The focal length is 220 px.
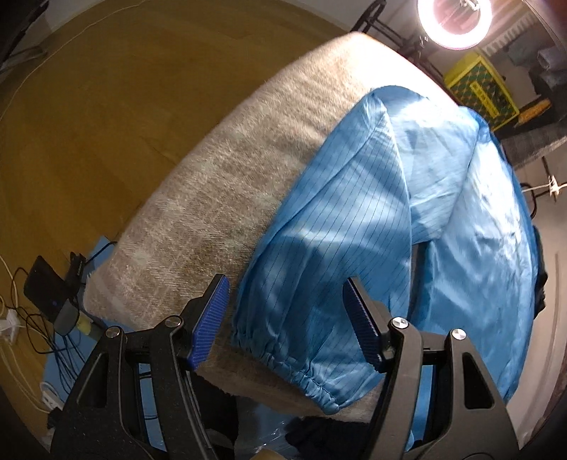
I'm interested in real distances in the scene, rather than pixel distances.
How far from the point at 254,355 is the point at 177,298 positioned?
0.176 ft

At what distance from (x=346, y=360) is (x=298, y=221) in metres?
0.089

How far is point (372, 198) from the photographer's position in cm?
14.1

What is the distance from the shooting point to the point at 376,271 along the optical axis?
0.422 feet

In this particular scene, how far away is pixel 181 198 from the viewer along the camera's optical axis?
0.405 ft

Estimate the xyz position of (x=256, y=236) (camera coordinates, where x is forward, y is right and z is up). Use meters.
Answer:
(0.130, -0.017, -0.008)

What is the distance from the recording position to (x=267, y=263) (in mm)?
112

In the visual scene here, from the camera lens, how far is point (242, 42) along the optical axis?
1.891ft

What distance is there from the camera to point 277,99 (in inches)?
5.93

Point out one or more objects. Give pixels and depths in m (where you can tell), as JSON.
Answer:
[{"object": "power strip", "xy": [11, 322]}, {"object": "beige woven cover", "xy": [213, 177], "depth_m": 0.131}, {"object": "elastic cuff", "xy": [284, 361], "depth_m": 0.100}]

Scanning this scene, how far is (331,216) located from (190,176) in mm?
91

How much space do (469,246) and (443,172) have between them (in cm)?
8.9

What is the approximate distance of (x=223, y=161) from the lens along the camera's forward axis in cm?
13.4

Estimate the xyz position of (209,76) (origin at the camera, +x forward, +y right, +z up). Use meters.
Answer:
(0.492, -0.210, 0.413)

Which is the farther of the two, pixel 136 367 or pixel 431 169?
pixel 431 169

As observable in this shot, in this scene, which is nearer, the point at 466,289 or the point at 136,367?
the point at 136,367

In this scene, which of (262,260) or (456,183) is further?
(456,183)

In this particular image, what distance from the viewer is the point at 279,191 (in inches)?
5.44
